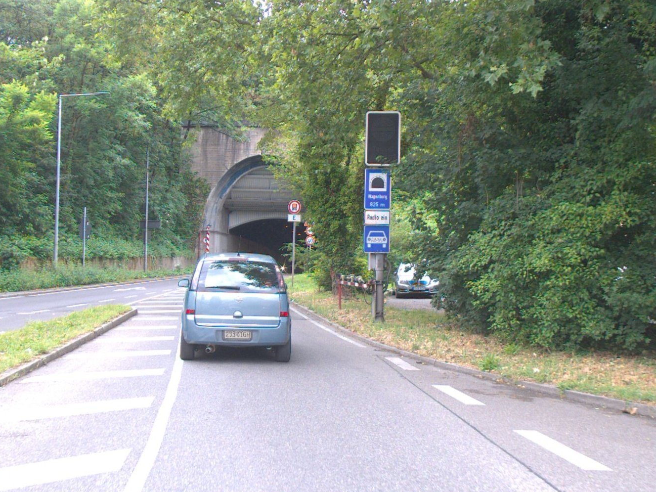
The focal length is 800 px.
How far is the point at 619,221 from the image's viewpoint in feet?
42.5

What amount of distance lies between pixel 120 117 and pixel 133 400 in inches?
1363

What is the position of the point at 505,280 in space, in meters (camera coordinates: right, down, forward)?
(2.90, 0.53, 13.18)

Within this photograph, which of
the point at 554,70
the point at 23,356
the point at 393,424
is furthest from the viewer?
the point at 554,70

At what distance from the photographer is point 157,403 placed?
8.16 metres

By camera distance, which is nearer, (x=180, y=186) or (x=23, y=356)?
(x=23, y=356)

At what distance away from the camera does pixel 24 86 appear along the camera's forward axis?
3573 centimetres

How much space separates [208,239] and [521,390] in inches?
2494

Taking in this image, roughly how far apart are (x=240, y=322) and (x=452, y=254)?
19.1 ft

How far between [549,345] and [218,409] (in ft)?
21.8

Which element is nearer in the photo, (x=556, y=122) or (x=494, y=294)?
(x=494, y=294)

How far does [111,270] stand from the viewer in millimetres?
43309

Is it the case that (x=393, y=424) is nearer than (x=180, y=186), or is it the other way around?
(x=393, y=424)

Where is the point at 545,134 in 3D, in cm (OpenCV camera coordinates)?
(374, -184, 1393)

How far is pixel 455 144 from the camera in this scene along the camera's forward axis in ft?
50.0

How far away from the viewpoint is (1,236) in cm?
3400

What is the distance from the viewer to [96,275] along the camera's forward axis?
38491 mm

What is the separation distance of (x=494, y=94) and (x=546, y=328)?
3825mm

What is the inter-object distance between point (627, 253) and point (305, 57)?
7.64 meters

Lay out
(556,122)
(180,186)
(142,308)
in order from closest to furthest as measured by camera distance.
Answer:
(556,122) < (142,308) < (180,186)

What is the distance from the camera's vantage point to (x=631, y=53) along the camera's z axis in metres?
12.1

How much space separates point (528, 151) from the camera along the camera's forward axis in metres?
13.6

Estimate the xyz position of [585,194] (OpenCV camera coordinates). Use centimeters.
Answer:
(406, -78, 1281)
